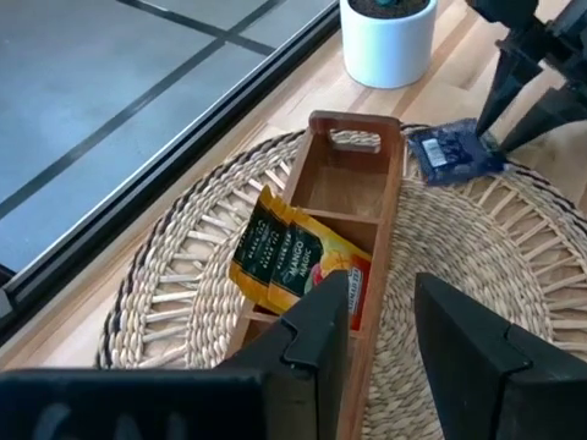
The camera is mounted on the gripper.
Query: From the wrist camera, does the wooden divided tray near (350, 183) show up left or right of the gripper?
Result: left
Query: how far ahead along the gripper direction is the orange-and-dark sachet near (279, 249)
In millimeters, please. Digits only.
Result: 118
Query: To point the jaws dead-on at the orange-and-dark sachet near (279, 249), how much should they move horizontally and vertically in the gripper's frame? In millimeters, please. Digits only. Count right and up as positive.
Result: -53, -39
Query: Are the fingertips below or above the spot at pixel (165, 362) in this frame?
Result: above
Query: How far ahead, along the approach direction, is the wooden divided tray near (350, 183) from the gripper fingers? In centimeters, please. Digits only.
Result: 22.2
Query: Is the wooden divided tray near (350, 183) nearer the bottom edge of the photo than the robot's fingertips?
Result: no
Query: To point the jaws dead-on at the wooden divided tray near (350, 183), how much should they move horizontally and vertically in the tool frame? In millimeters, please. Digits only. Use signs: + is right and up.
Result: -13, -25
